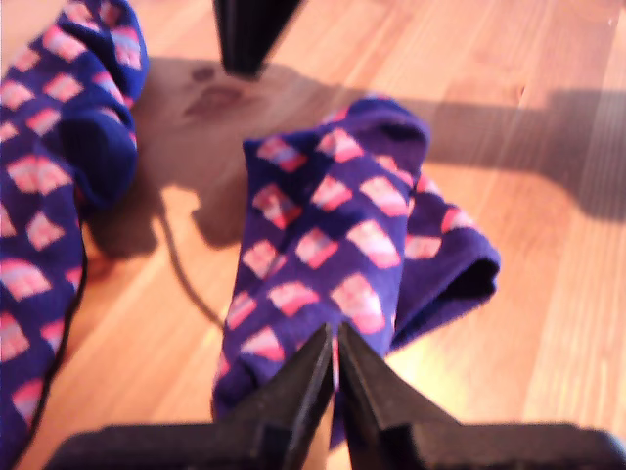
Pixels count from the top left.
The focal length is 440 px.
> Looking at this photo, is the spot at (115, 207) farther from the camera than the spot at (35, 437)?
Yep
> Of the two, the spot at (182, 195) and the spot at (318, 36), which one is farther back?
The spot at (318, 36)
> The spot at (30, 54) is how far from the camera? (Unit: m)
Around 0.252 meters
